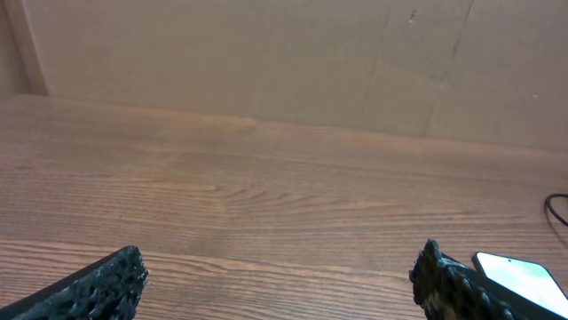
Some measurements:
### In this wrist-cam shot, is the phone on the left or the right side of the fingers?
right

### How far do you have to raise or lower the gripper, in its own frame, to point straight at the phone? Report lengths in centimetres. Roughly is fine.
down: 17cm

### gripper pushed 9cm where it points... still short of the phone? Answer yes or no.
yes

